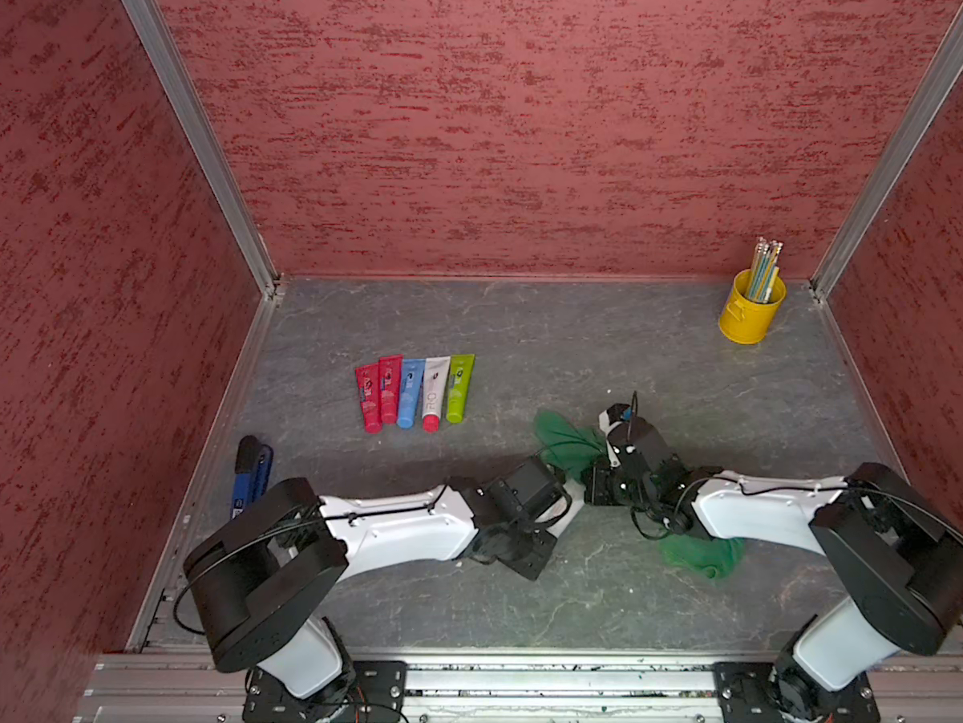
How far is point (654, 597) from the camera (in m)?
0.838
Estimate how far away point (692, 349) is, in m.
1.130
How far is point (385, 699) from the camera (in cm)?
74.6
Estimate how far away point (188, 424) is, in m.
0.983
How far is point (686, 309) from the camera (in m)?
1.191
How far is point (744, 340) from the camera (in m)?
1.144
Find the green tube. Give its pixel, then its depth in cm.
(461, 366), 107.8 cm
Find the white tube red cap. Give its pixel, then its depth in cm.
(436, 369), 107.5 cm
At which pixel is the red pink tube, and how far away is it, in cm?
(389, 367), 107.5 cm
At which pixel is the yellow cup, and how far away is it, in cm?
(745, 320), 107.1 cm
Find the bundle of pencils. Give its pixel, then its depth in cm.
(759, 285), 108.1 cm
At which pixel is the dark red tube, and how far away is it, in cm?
(369, 386), 104.7 cm
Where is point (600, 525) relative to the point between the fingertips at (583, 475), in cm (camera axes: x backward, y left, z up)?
3.4, -2.4, -6.9
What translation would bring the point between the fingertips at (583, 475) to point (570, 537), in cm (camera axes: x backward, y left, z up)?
4.5, 2.4, -8.4
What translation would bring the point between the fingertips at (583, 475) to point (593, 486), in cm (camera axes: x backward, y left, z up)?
10.9, -0.3, 1.0
